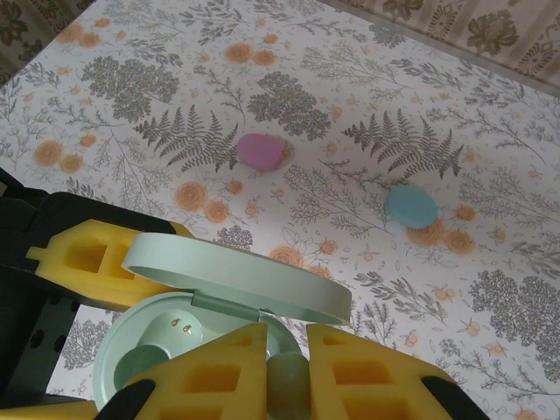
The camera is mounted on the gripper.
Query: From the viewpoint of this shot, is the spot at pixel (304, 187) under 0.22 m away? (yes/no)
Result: no
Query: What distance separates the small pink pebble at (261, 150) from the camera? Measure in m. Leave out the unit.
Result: 0.427
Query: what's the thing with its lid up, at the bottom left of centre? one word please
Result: case
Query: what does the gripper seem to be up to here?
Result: it seems to be handling a small greenish item at an open case.
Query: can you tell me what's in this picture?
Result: yellow gripper fingers reach over an open pale green case on a floral-patterned surface, with a pink and a blue oval piece lying further back.
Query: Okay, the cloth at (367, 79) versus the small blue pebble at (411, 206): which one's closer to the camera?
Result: small blue pebble
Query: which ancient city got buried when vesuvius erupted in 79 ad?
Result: pompeii
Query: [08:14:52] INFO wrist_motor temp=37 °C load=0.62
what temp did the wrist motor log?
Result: 37 °C
